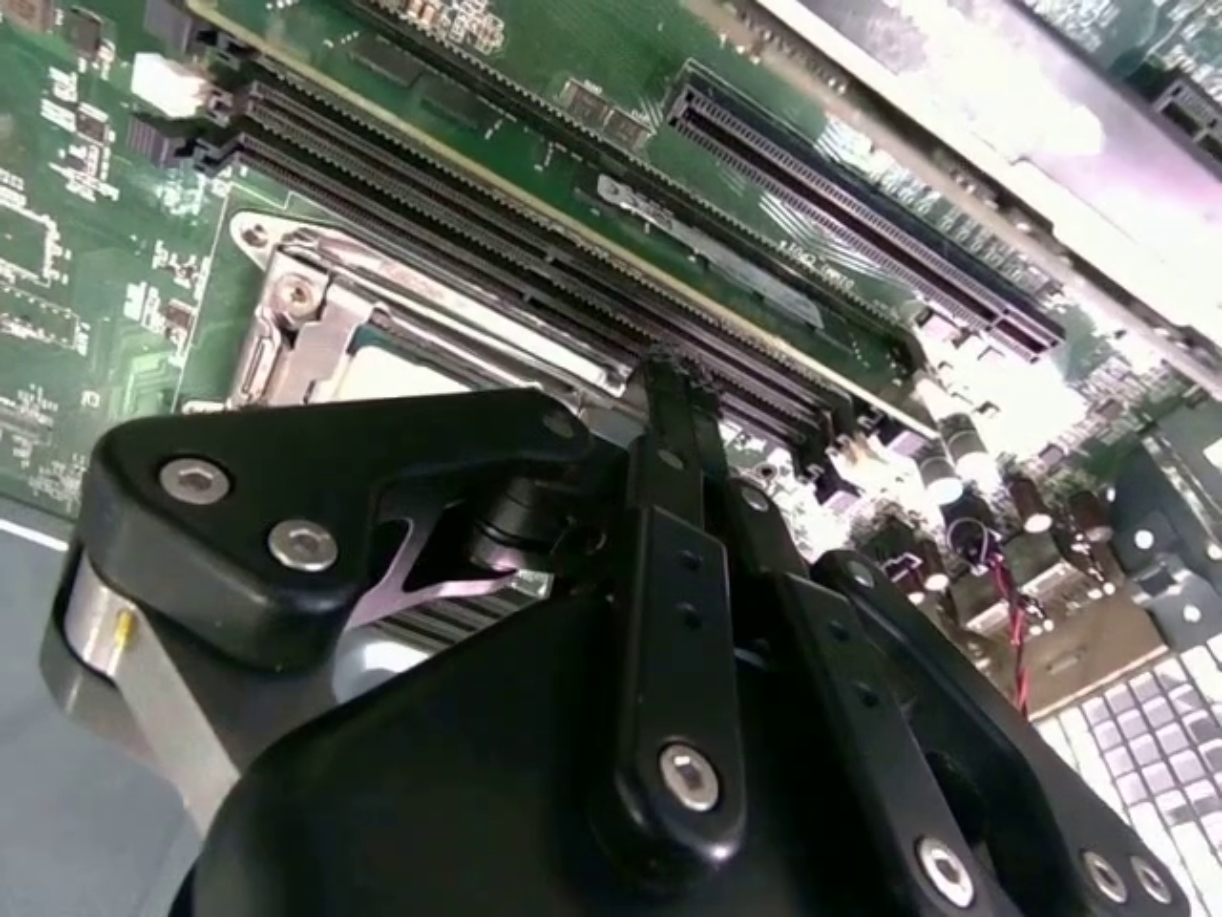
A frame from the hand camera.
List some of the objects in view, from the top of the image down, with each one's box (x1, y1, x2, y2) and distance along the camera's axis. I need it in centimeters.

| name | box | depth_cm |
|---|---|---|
| black expansion slot | [346, 0, 894, 336] | 13.5 |
| white plastic connector | [132, 53, 212, 118] | 11.8 |
| black expansion slot | [197, 67, 852, 447] | 14.6 |
| black expansion slot | [668, 71, 1065, 361] | 12.3 |
| cylindrical capacitor | [915, 373, 960, 422] | 14.7 |
| cylindrical capacitor | [939, 413, 995, 480] | 17.1 |
| cylindrical capacitor | [918, 451, 964, 506] | 17.5 |
| cylindrical capacitor | [1006, 476, 1054, 533] | 17.6 |
| cylindrical capacitor | [1067, 489, 1115, 544] | 18.1 |
| cylindrical capacitor | [941, 493, 999, 575] | 18.0 |
| cylindrical capacitor | [916, 539, 951, 592] | 19.2 |
| cylindrical capacitor | [897, 567, 926, 604] | 19.6 |

